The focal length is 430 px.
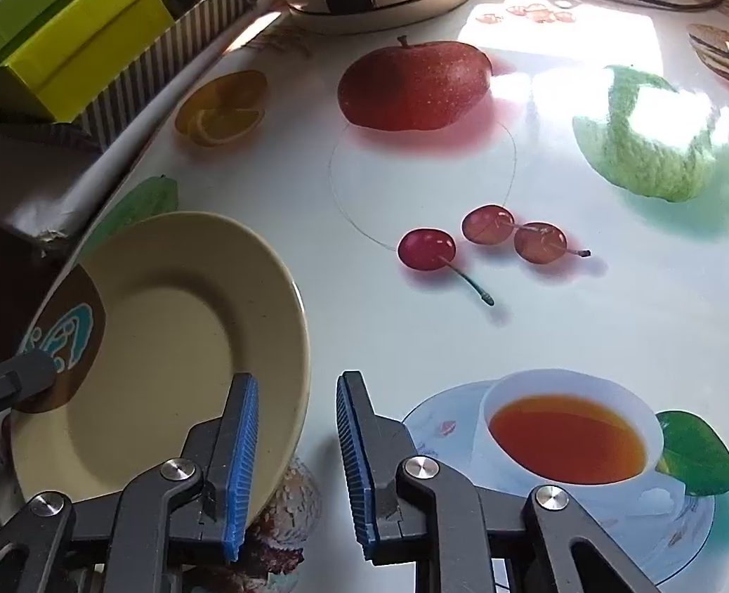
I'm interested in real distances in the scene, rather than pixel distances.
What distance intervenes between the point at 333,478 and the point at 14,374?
136 millimetres

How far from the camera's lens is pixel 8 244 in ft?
2.307

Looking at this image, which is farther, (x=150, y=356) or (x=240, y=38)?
(x=240, y=38)

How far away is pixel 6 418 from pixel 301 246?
190mm

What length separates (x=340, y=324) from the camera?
0.495 ft

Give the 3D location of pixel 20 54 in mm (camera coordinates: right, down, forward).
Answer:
(-245, -179, 203)

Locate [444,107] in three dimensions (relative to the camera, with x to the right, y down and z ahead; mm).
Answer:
(40, -87, 188)

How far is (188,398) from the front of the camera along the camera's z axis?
14.4cm

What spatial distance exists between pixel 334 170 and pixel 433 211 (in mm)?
51

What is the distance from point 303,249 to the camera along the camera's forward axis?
17.0 centimetres

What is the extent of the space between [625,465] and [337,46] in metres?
0.262

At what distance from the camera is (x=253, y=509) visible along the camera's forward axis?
0.111 meters

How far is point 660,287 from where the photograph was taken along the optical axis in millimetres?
125

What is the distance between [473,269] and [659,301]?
70mm

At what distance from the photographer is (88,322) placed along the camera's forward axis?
166mm

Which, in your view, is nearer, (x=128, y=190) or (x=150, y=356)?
(x=150, y=356)

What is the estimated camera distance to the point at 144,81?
0.270 metres

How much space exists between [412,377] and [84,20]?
34.4cm

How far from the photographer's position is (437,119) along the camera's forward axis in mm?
185

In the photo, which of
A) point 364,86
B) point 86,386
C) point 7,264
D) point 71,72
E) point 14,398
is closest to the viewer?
point 14,398

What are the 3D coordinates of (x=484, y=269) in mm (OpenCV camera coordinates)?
(42, -9, 147)

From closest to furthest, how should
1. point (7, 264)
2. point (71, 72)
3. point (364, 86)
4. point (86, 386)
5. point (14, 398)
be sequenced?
point (14, 398) → point (86, 386) → point (364, 86) → point (71, 72) → point (7, 264)

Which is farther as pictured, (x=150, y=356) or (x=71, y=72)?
(x=71, y=72)
